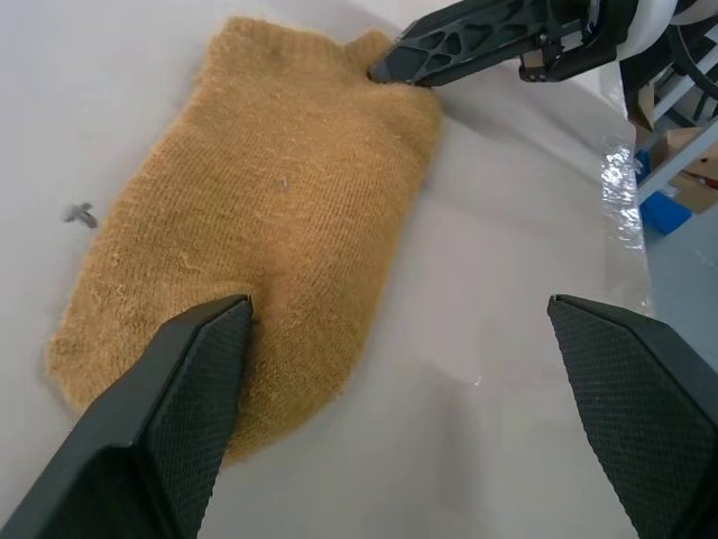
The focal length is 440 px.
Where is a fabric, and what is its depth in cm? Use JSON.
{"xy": [273, 195], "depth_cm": 11.8}
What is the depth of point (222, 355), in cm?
8.0
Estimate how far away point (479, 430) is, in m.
0.11
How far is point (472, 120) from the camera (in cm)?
20.1
